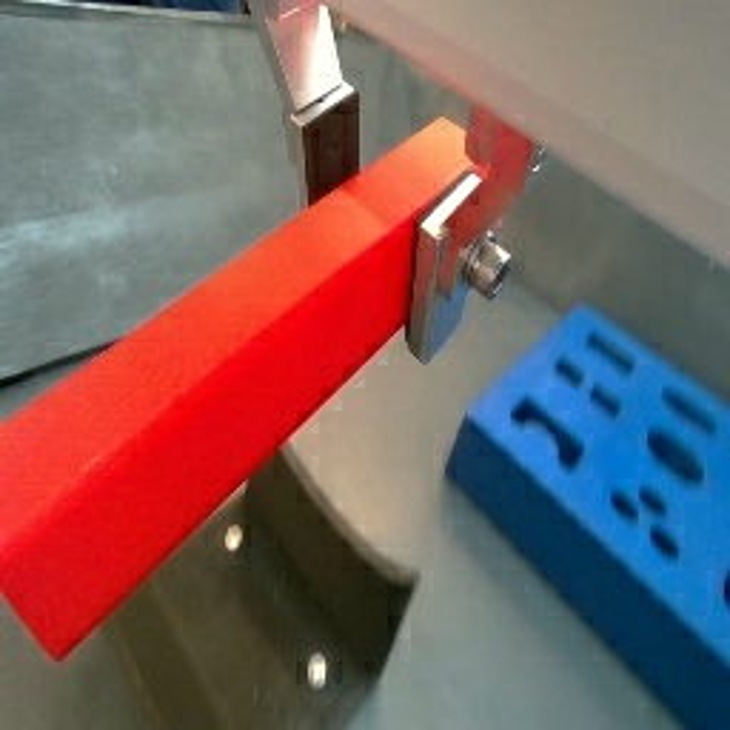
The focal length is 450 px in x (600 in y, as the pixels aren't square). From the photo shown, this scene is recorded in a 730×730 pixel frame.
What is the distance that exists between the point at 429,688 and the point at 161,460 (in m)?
0.216

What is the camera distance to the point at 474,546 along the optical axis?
0.311m

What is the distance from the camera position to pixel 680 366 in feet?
1.552

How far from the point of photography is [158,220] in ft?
1.252

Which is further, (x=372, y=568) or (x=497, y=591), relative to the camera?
(x=497, y=591)

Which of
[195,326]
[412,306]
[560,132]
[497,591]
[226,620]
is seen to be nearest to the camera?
[560,132]

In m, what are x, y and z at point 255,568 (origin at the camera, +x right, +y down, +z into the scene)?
(-0.059, 0.089, 0.259)

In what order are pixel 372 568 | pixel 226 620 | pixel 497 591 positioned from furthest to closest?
pixel 497 591, pixel 226 620, pixel 372 568

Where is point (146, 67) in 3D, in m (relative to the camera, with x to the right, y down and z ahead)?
(-0.187, -0.199, 0.393)

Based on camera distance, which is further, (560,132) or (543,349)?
(543,349)

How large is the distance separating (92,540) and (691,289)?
55.5 centimetres

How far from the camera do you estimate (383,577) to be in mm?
208

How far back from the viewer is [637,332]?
495 millimetres

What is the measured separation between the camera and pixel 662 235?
47.0 centimetres

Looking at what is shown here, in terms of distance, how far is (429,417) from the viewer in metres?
0.383

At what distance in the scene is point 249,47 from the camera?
0.465 meters

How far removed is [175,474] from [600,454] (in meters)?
0.316

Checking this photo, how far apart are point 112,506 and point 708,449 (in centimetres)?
42.6

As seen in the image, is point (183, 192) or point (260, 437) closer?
point (260, 437)

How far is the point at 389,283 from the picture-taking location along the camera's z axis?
0.391ft

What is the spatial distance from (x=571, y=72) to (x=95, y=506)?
9.2 centimetres

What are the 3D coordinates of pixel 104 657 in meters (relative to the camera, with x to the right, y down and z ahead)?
(-0.127, 0.110, 0.221)

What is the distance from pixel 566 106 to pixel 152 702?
0.693 feet
